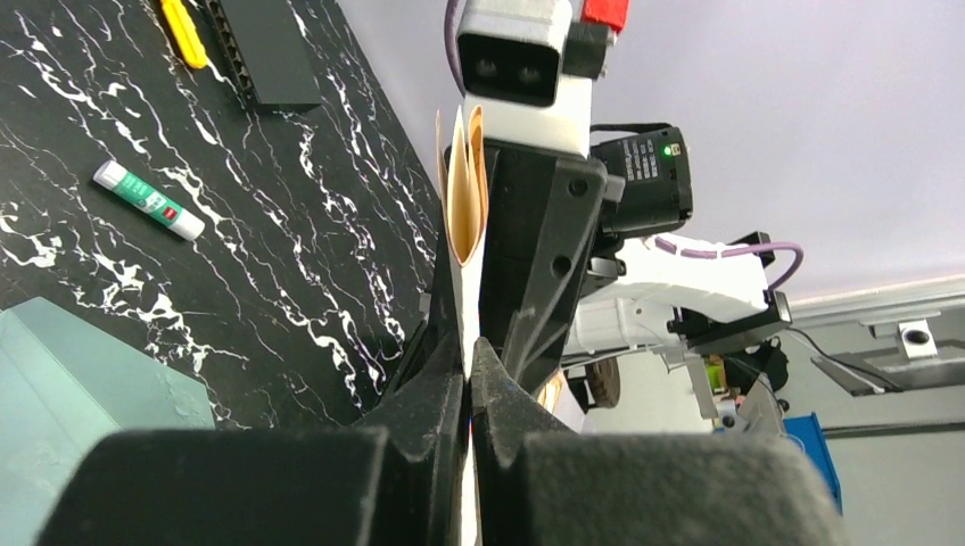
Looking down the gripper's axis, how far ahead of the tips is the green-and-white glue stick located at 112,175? Approx. 20.6 centimeters.
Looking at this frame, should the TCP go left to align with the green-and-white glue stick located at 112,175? Yep.
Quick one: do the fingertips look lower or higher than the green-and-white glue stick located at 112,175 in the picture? Lower.
